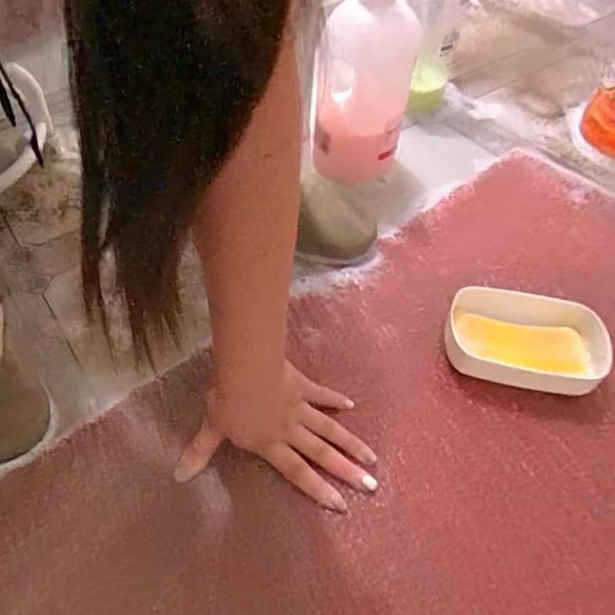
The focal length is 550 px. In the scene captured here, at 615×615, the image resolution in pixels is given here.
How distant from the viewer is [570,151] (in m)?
0.719

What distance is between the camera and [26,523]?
0.379 m

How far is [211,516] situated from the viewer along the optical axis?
0.398m

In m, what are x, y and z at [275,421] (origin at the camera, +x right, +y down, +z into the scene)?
(-0.027, 0.090, 0.432)

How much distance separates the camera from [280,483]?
414 mm

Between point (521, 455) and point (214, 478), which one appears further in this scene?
point (521, 455)

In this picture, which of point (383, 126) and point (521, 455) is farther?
point (383, 126)

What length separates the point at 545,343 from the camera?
0.514 metres

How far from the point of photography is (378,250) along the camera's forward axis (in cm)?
57.4

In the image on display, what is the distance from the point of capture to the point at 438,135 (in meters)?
0.731

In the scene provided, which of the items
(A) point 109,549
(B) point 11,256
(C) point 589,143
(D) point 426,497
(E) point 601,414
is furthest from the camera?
(C) point 589,143

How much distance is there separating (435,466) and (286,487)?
119 millimetres

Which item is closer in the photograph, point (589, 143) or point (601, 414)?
point (601, 414)

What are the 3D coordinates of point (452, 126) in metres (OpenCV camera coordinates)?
(0.182, -0.233, 0.740)

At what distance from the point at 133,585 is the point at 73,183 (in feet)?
1.481

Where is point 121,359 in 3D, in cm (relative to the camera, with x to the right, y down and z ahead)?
(-16.6, 4.7, 46.6)

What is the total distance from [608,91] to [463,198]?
198mm

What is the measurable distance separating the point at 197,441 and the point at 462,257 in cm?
32.7

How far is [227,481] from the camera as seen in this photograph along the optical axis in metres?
0.408

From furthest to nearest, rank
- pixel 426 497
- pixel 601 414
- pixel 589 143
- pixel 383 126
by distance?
1. pixel 589 143
2. pixel 383 126
3. pixel 601 414
4. pixel 426 497

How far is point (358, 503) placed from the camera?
0.415 m

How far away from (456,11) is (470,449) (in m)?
0.471

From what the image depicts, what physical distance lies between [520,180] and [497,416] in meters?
0.323
